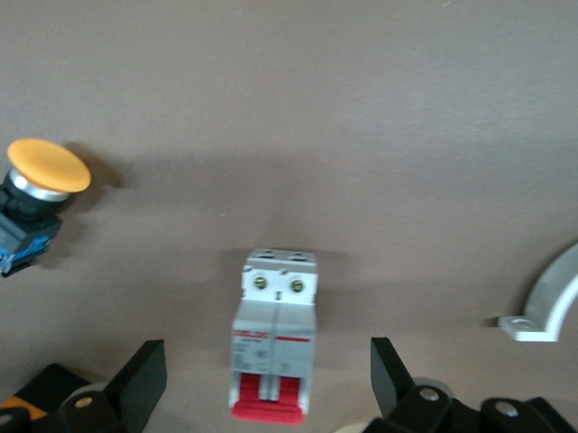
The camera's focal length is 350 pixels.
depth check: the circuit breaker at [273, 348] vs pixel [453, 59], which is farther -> pixel [453, 59]
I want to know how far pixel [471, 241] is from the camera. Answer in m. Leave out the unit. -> 0.204
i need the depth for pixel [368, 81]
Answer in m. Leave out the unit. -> 0.189
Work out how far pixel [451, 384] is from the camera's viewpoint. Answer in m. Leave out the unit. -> 0.223
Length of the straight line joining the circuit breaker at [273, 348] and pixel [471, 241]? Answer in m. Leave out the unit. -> 0.133
